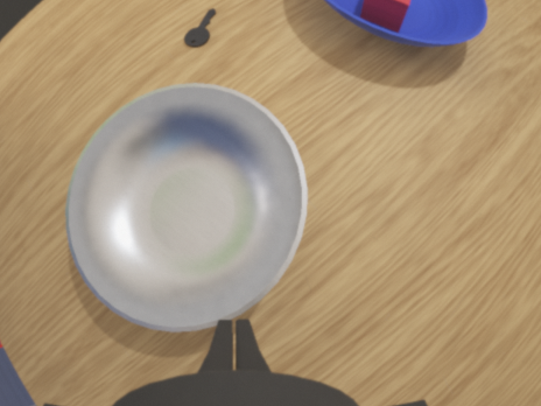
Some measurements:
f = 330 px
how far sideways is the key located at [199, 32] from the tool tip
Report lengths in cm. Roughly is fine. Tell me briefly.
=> Probably 3 centimeters to the left.
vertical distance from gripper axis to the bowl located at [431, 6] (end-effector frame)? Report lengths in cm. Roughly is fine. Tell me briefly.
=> A correction of 20 centimeters up.
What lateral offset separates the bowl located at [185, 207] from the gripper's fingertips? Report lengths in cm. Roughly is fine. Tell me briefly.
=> Just about 3 centimeters to the left.
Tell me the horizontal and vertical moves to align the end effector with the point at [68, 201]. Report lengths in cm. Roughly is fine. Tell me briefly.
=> Shift it 12 centimeters to the left and 2 centimeters up.
